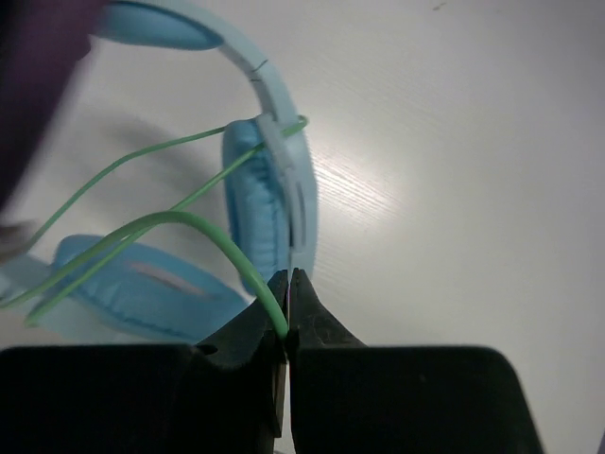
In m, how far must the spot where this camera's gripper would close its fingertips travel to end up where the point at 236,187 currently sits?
0.080

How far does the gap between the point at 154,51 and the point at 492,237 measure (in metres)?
0.405

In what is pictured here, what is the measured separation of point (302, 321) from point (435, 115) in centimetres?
38.3

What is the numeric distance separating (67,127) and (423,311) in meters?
0.389

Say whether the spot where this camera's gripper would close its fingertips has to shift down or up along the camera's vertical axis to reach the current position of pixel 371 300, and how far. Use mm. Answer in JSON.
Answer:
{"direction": "down", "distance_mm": 54}

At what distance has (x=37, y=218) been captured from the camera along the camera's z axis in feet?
1.023

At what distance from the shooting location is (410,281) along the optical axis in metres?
0.404

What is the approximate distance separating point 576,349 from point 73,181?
595mm

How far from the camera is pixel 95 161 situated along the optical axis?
32.4cm

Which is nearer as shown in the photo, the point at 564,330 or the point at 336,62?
the point at 336,62

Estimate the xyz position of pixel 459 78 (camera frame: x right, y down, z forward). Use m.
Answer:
(0.177, -0.173, 0.422)

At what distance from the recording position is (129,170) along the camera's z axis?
1.085 ft

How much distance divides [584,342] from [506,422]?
0.573m

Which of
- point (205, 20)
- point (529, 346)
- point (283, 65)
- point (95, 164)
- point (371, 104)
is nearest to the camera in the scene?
point (205, 20)

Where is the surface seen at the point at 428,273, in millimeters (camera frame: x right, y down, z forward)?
(136, 48, 409)

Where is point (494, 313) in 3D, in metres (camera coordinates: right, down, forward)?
(0.222, 0.097, 0.433)

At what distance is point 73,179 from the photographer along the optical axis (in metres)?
0.319

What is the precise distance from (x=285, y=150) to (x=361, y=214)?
0.205m

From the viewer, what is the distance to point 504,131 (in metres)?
0.438

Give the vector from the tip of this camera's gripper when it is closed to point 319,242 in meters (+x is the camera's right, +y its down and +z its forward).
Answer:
(0.020, -0.007, 0.228)

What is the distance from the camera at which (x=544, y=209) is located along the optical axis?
454 millimetres

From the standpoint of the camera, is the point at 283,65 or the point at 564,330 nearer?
the point at 283,65

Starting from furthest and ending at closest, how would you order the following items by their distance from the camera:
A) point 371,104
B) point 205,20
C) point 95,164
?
point 371,104, point 95,164, point 205,20

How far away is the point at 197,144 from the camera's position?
346mm

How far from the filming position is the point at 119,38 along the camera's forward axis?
0.570ft

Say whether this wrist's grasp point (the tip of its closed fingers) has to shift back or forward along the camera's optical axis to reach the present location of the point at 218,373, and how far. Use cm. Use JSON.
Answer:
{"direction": "back", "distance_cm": 10.7}

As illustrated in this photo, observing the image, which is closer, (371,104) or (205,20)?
(205,20)
